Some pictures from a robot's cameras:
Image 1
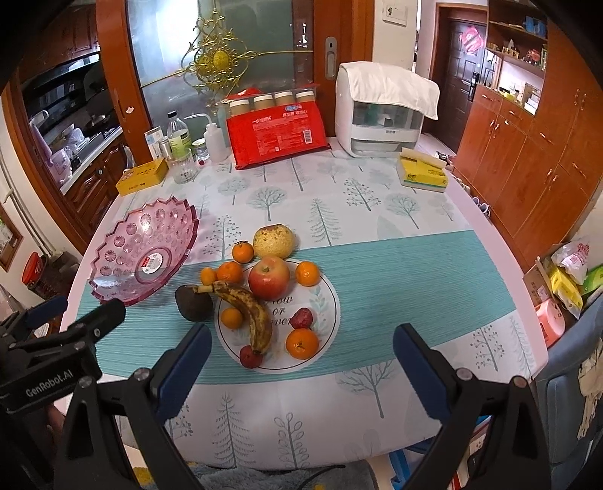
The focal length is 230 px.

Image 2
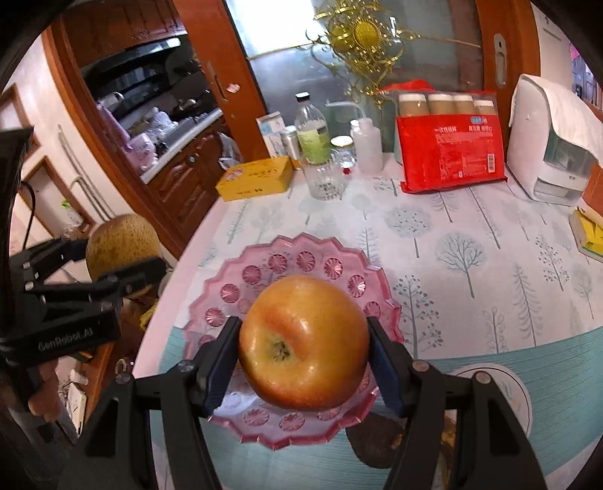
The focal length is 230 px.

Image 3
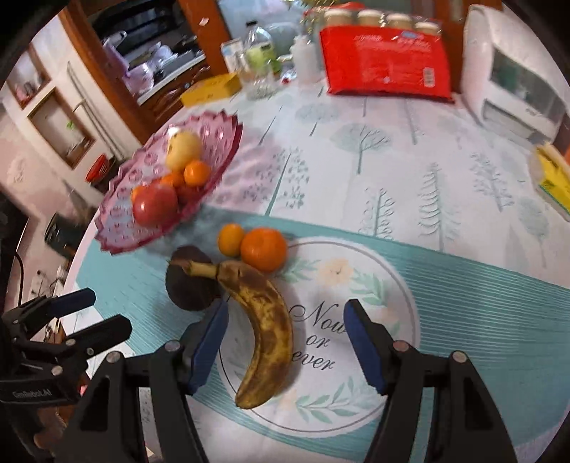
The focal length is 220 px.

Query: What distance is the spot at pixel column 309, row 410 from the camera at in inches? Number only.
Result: 6.1
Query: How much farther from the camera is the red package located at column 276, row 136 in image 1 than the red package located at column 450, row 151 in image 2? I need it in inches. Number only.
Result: 9.3
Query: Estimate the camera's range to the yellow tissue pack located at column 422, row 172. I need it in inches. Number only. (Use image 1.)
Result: 20.5
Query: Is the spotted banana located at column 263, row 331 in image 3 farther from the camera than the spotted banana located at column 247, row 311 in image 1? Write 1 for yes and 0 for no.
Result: 0
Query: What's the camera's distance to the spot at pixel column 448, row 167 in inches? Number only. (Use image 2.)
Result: 14.2
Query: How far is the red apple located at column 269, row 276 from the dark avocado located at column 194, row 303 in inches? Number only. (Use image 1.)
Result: 4.8
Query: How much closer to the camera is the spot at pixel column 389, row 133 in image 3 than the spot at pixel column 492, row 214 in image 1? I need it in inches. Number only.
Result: 46.5
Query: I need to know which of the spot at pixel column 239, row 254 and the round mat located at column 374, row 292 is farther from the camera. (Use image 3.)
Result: spot at pixel column 239, row 254
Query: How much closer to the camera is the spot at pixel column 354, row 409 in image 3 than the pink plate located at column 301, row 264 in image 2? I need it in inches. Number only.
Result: 7.4
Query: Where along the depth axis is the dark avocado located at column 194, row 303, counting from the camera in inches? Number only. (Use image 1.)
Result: 12.4
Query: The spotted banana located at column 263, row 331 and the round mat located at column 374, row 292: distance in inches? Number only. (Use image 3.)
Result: 4.3
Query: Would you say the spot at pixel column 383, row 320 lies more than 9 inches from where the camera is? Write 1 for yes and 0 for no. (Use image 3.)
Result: 0
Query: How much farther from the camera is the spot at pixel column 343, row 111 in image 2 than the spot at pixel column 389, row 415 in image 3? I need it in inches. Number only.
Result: 18.1
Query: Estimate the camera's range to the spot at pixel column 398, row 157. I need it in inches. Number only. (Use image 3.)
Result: 10.4
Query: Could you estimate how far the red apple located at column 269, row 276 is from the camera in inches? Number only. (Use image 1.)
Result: 13.3
